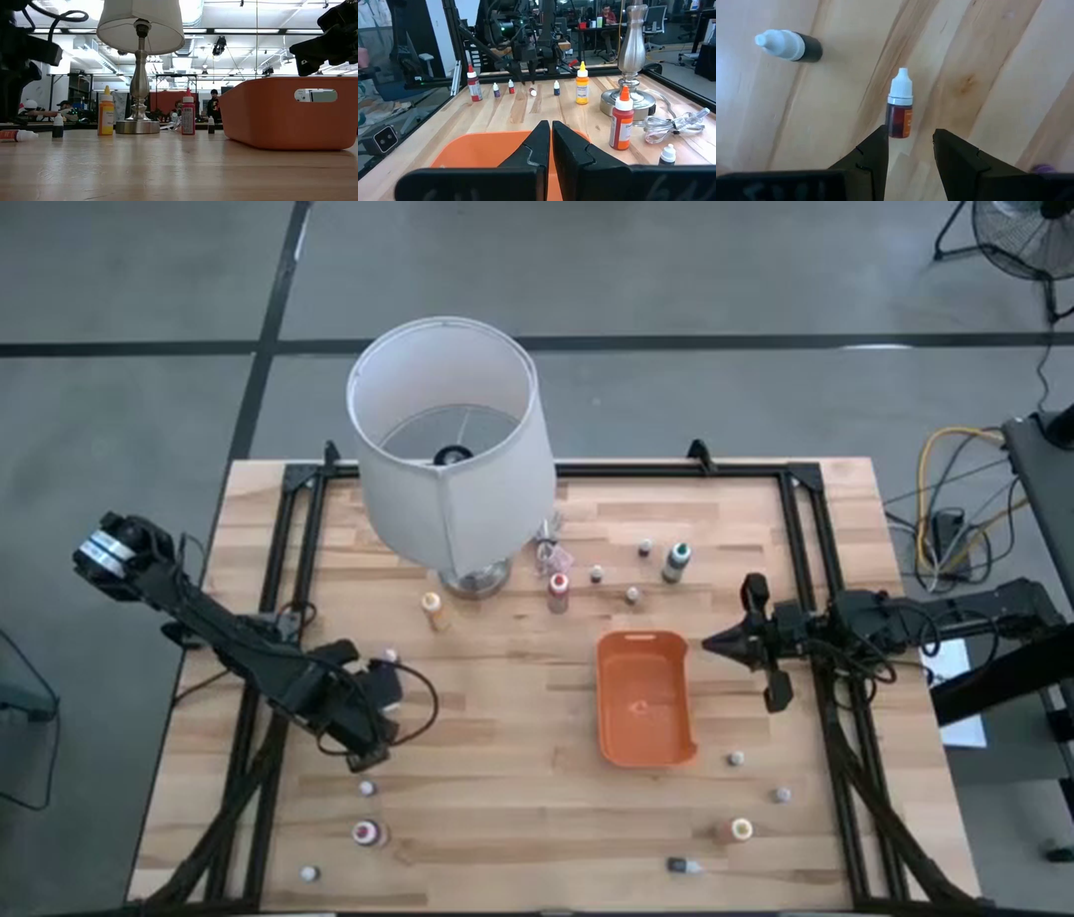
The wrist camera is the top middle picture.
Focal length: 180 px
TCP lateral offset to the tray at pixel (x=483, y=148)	9.1cm left
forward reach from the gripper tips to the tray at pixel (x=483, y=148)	14.1cm
